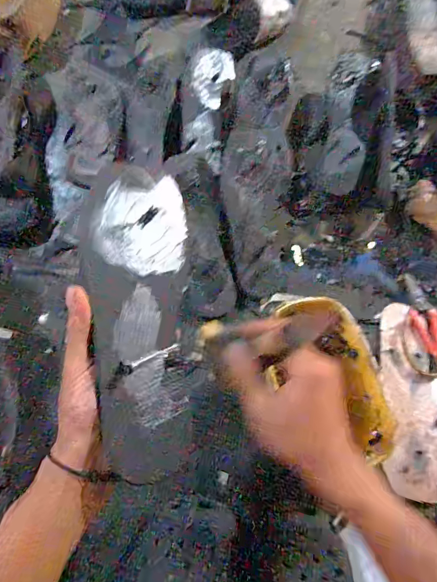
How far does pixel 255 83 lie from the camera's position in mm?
644

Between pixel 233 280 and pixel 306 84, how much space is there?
358mm

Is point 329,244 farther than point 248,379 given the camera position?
Yes

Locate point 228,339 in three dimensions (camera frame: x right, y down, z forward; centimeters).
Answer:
(0.8, 4.1, 33.8)

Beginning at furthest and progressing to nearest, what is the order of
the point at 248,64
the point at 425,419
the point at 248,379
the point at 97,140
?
the point at 248,64 > the point at 97,140 > the point at 425,419 > the point at 248,379

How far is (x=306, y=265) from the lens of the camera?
604mm

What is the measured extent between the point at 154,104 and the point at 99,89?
0.333 feet

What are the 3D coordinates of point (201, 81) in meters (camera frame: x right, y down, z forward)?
(-0.029, -0.353, 0.639)

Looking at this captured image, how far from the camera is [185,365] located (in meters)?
0.32

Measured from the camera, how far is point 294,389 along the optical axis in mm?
330

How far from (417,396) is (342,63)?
1.742 ft

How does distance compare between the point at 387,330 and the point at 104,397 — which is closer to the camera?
the point at 104,397

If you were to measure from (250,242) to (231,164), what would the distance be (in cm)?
13.6

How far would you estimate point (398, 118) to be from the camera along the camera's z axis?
623mm

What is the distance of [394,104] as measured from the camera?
0.62 m

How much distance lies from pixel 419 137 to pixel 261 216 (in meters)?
0.29

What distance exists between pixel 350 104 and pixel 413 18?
0.22m

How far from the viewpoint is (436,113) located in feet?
2.05

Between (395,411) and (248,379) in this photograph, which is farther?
(395,411)

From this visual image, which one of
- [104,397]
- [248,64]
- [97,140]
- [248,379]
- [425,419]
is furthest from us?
[248,64]

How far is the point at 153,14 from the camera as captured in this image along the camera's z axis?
69.7 cm

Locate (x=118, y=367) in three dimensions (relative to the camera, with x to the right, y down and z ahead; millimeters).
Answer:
(-76, 57, 294)

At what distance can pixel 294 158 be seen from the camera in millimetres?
630
